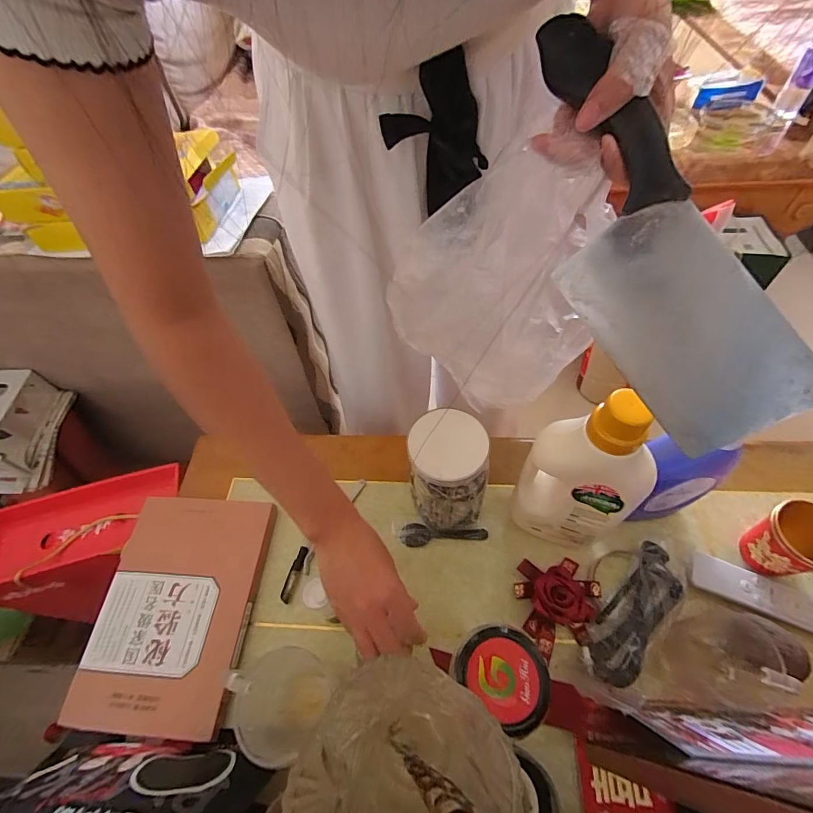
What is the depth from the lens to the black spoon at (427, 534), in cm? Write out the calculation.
Edges: (398, 535), (488, 535)
True size across the view ≈ 10.9 cm
Apparent size = 488 - 398 = 90 px
Focal length ≈ 410 px
Distance = focal length · true size / apparent size = 410 · 10.9 / 90 = 49.7 cm
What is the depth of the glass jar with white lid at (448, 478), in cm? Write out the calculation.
Edges: (449, 408), (449, 534)
True size across the view ≈ 14.3 cm
Apparent size = 534 - 408 = 126 px
Distance = focal length · true size / apparent size = 410 · 14.3 / 126 = 46.5 cm
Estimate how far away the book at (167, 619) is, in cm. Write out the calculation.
Edges: (204, 499), (133, 736)
True size across the view ≈ 28.2 cm
Apparent size = √((204 - 133)² + (736 - 499)²) = 247 px
Distance = focal length · true size / apparent size = 410 · 28.2 / 247 = 46.8 cm
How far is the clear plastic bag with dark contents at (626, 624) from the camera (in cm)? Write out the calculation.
Edges: (668, 553), (597, 680)
True size across the view ≈ 15.2 cm
Apparent size = √((668 - 597)² + (680 - 553)²) = 145 px
Distance = focal length · true size / apparent size = 410 · 15.2 / 145 = 43.0 cm
